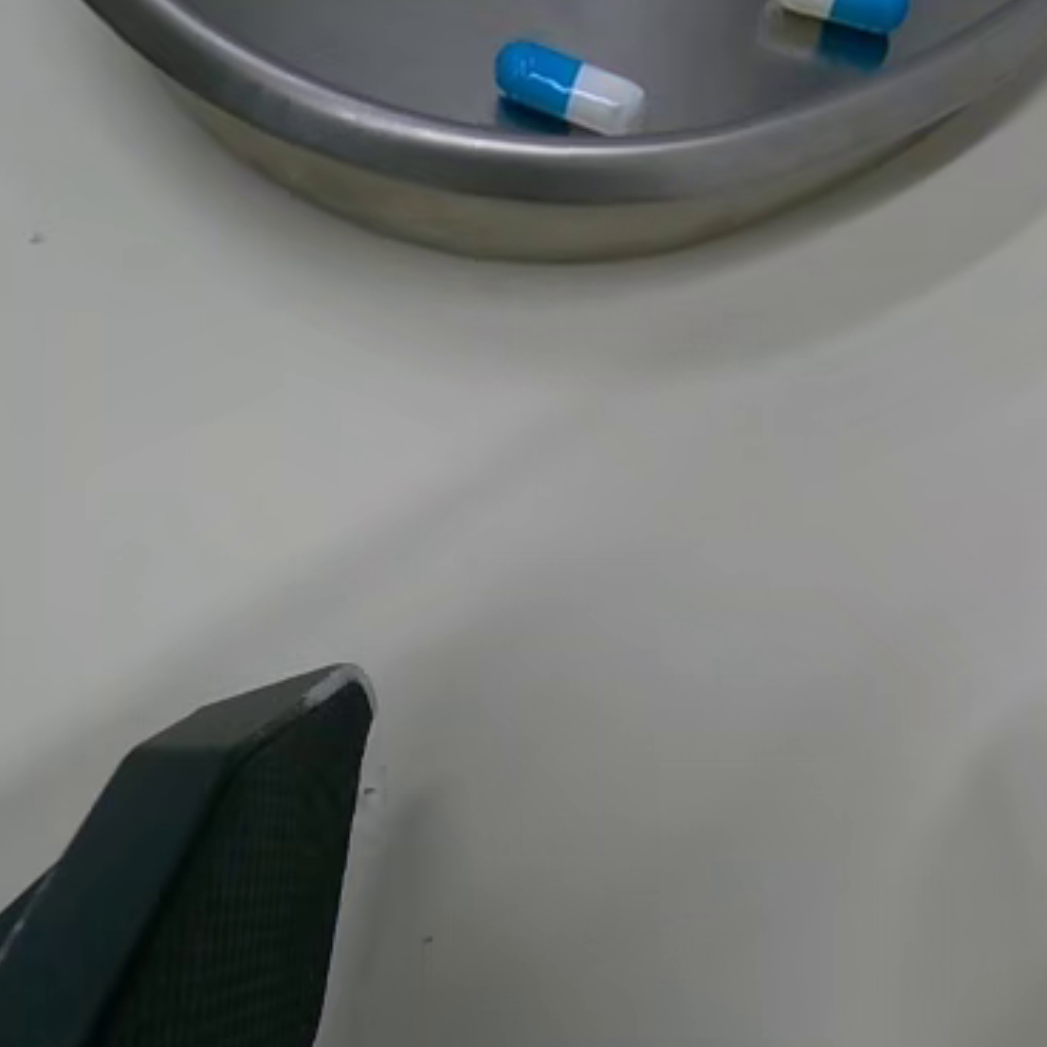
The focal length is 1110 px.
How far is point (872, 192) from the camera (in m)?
0.141
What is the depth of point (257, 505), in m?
0.116
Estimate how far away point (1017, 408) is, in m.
0.134
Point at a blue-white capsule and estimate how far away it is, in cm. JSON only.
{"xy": [536, 75], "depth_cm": 13.7}
